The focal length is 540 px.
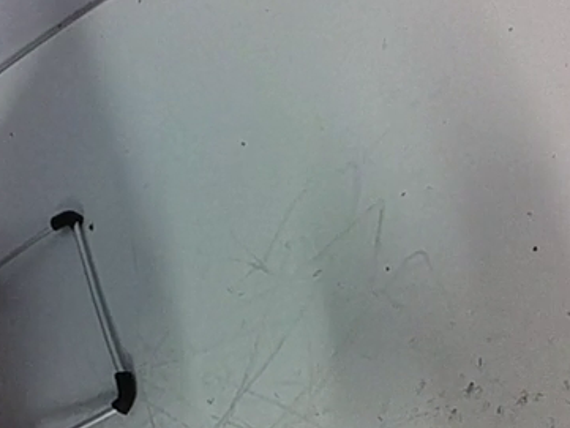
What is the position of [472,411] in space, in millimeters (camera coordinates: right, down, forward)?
(89, 91, 233)

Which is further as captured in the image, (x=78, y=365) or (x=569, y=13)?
(x=78, y=365)

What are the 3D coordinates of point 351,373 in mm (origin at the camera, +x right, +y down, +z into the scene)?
(34, 79, 263)

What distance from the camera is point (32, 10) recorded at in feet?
1.630

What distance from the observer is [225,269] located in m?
0.313

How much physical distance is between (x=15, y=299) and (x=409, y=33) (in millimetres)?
340

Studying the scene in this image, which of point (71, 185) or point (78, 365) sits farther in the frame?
point (71, 185)

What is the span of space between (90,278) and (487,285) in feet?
0.824

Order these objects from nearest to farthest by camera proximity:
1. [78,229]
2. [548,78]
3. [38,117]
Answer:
[548,78], [78,229], [38,117]

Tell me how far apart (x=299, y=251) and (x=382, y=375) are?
0.269 ft

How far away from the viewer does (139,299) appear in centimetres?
33.0

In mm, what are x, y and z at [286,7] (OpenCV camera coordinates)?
(3, -146, 367)

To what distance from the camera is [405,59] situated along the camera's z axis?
0.313 m

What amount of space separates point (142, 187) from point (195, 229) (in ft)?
0.192

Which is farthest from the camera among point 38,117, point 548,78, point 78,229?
point 38,117

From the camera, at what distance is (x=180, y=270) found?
325 mm

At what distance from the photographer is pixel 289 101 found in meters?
0.336

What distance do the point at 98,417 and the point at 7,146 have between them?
27.5 cm

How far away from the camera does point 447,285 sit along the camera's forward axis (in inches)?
10.19

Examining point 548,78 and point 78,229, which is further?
point 78,229

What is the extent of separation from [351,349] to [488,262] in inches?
3.19

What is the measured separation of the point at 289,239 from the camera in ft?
0.995

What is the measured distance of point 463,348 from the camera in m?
0.245
